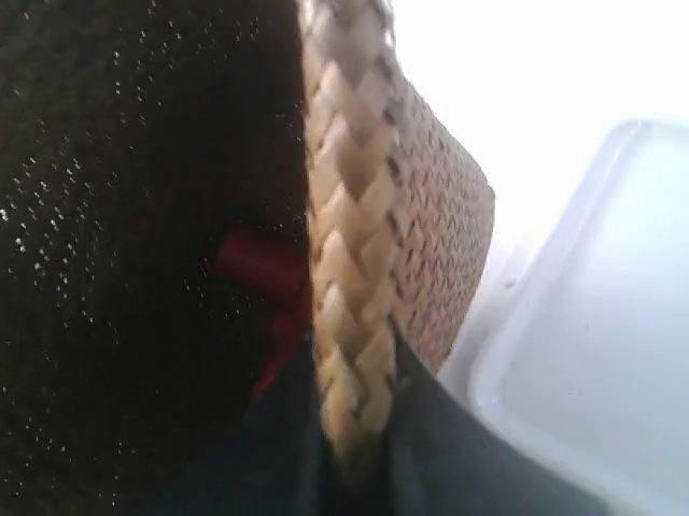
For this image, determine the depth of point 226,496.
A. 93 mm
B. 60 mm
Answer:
B.
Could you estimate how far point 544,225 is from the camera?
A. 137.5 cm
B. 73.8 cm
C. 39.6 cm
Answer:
C.
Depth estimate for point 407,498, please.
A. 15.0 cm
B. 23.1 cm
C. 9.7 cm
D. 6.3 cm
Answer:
D.
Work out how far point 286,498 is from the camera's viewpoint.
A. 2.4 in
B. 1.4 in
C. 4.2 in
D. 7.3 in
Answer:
A.
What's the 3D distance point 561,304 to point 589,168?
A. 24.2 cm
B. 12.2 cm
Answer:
B.
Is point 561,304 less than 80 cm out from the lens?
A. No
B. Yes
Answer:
B.
